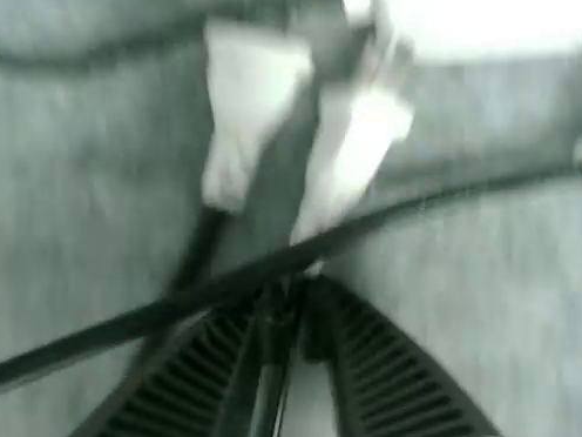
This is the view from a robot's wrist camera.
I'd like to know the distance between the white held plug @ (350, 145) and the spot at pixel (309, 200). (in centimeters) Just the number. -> 1.5
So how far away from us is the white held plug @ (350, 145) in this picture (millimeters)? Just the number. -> 108
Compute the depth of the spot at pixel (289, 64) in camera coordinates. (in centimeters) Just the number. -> 10.6
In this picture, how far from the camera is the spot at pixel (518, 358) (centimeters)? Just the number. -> 10.9
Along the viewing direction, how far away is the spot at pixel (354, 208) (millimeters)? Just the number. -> 115
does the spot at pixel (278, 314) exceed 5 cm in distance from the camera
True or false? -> True
